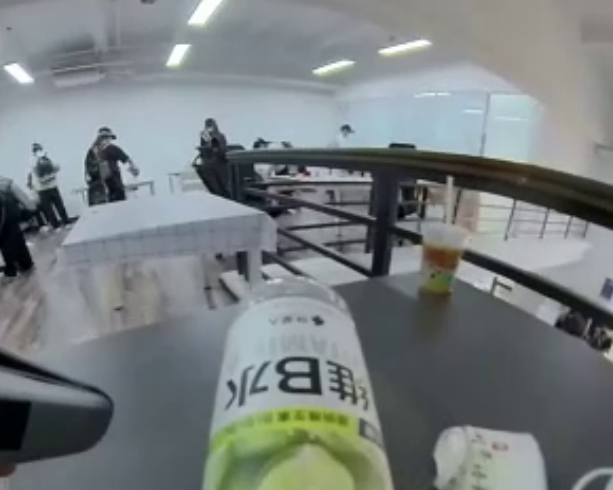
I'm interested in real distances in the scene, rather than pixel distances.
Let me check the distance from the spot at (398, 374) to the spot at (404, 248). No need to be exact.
~3.5 metres
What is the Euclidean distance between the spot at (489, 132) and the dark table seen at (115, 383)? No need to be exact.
~6.4 metres
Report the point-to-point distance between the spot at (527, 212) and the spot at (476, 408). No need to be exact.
~5.9 metres
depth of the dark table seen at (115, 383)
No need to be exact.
~0.3 metres
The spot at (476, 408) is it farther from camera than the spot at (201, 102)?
No
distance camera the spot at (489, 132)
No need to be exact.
~5.3 metres
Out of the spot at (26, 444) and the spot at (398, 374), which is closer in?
The spot at (26, 444)
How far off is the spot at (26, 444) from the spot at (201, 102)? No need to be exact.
~7.6 metres
